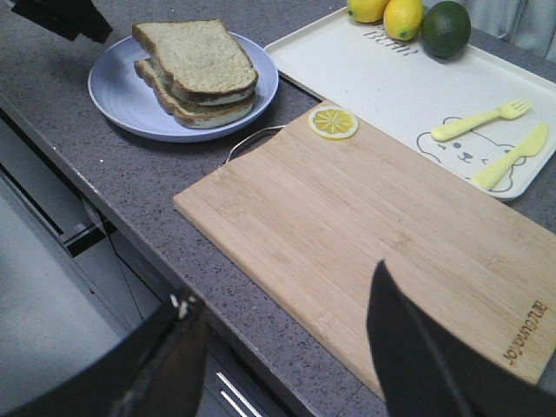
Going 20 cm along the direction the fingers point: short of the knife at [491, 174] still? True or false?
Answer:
true
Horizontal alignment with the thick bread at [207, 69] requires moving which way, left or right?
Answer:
left
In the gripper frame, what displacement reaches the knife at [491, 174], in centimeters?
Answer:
right: 23, down: 7, forward: 36
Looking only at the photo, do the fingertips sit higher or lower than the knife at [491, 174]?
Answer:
lower
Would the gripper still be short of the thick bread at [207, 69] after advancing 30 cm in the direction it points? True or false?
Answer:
true
